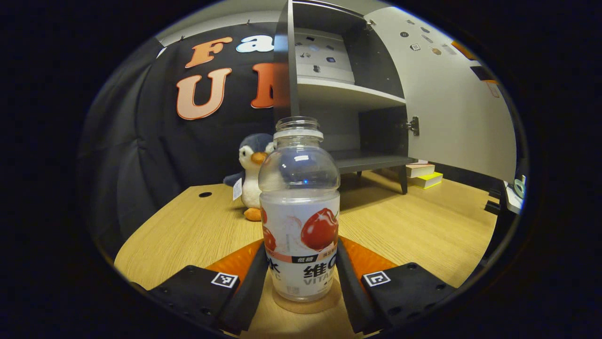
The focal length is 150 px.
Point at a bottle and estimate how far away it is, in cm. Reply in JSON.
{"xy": [300, 212], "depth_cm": 8.6}
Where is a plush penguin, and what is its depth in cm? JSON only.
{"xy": [253, 172], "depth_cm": 34.7}
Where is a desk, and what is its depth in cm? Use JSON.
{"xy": [197, 230], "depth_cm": 27.5}
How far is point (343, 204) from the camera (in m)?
0.395
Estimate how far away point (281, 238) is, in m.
0.089
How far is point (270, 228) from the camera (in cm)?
9.3
